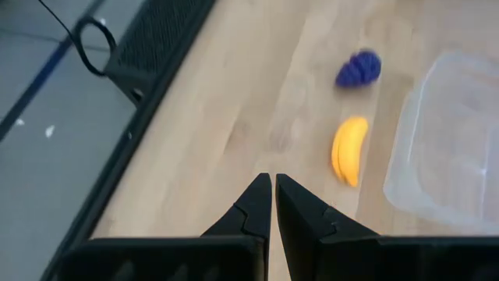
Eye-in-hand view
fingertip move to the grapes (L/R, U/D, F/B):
right: 5.4 inches / up: 1.3 inches / forward: 10.3 inches
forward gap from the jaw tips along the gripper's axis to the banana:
7.5 inches
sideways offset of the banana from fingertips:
right: 4.2 inches
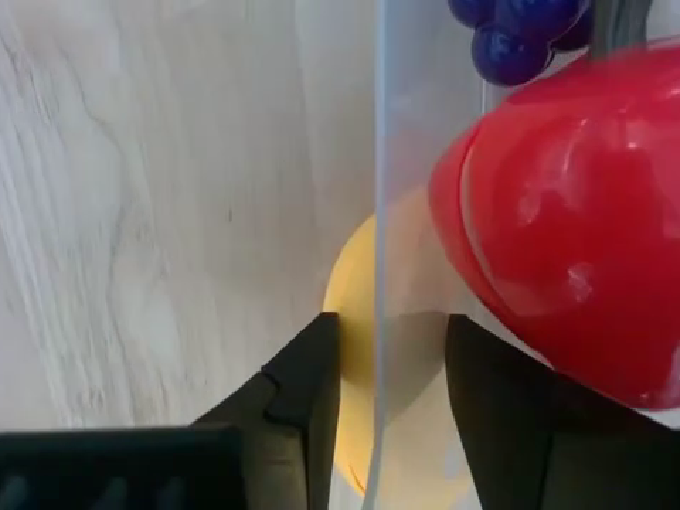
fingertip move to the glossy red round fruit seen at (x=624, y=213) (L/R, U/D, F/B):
right: 1.2 inches / up: 1.5 inches / back: 1.2 inches
